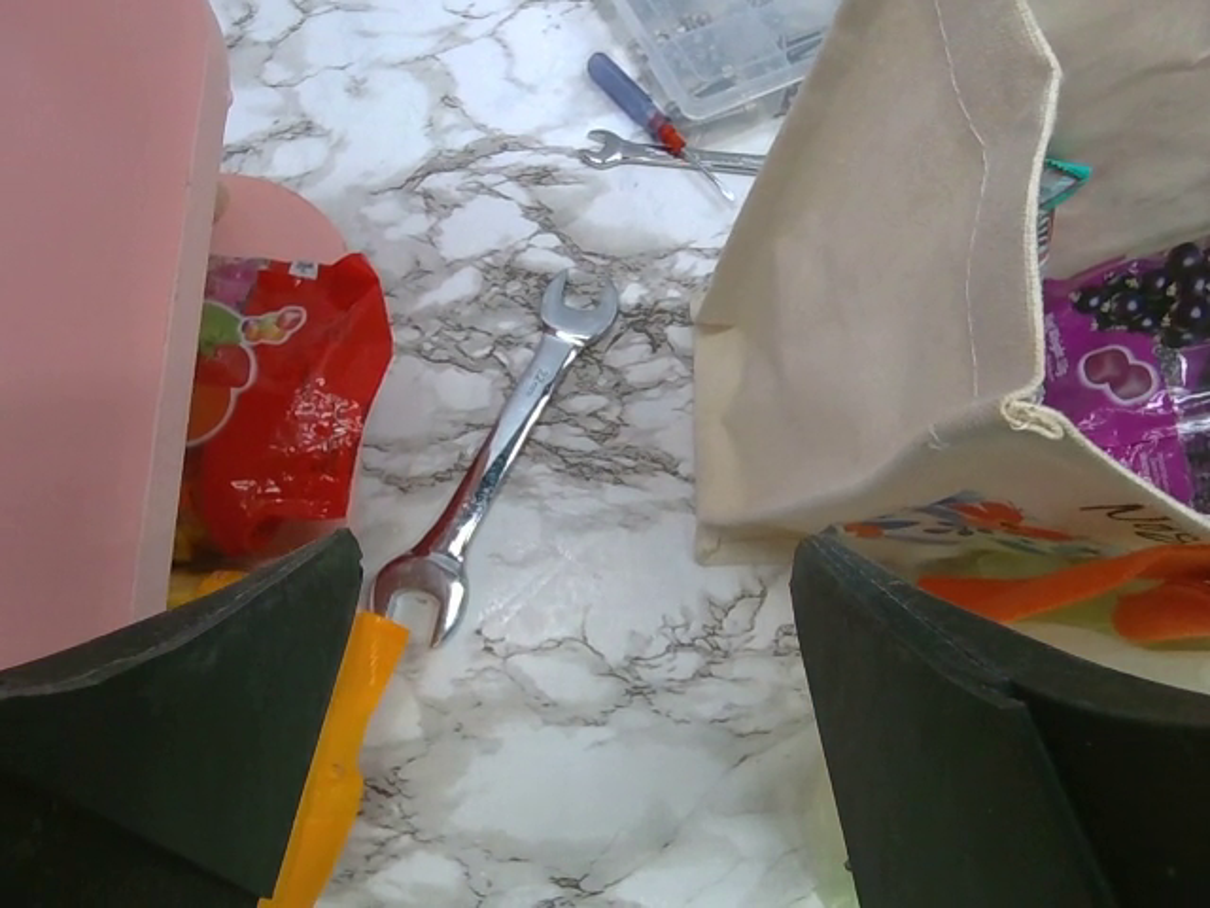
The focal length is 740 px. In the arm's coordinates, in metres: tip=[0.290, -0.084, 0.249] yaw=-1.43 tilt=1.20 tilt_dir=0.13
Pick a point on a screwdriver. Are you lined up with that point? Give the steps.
Screwdriver: at (607, 74)
Spot straight below the gripper: (587, 651)
Gap right in the picture ≈ 0.011 m
Gap up in the picture ≈ 0.347 m
Picture right, in the arm's axes = (cos(yaw), sin(yaw)) = (cos(-1.43), sin(-1.43)) = (0.140, -0.990)
Picture up, in the arm's axes = (-sin(yaw), cos(yaw)) = (0.990, 0.140)
Move = gap right * picture right + gap up * picture up = 0.011 * (0.140, -0.990) + 0.347 * (0.990, 0.140) = (0.345, 0.038) m
Goal = tip + move = (0.290, -0.084) + (0.345, 0.038) = (0.635, -0.046) m
Distance to move = sqrt(0.345^2 + 0.038^2) = 0.347 m
Lined up (within 0.02 m)? 0.347 >= 0.02, so no
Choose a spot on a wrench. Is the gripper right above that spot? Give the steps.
Wrench: at (430, 572)
Spot straight below the gripper: (587, 651)
Gap right in the picture ≈ -0.079 m
Gap up in the picture ≈ 0.039 m
Picture right, in the arm's axes = (cos(yaw), sin(yaw)) = (cos(-1.43), sin(-1.43)) = (0.140, -0.990)
Picture up, in the arm's axes = (-sin(yaw), cos(yaw)) = (0.990, 0.140)
Move = gap right * picture right + gap up * picture up = -0.079 * (0.140, -0.990) + 0.039 * (0.990, 0.140) = (0.028, 0.084) m
Goal = tip + move = (0.290, -0.084) + (0.028, 0.084) = (0.318, 0.000) m
Distance to move = sqrt(0.028^2 + 0.084^2) = 0.089 m
Lined up (within 0.02 m)? 0.089 >= 0.02, so no
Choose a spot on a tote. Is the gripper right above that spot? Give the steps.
Tote: at (866, 369)
Spot straight below the gripper: (587, 651)
Gap right in the picture ≈ 0.087 m
Gap up in the picture ≈ 0.070 m
Picture right, in the arm's axes = (cos(yaw), sin(yaw)) = (cos(-1.43), sin(-1.43)) = (0.140, -0.990)
Picture up, in the arm's axes = (-sin(yaw), cos(yaw)) = (0.990, 0.140)
Move = gap right * picture right + gap up * picture up = 0.087 * (0.140, -0.990) + 0.070 * (0.990, 0.140) = (0.081, -0.076) m
Goal = tip + move = (0.290, -0.084) + (0.081, -0.076) = (0.371, -0.160) m
Distance to move = sqrt(0.081^2 + (-0.076)^2) = 0.111 m
Lined up (within 0.02 m)? 0.111 >= 0.02, so no
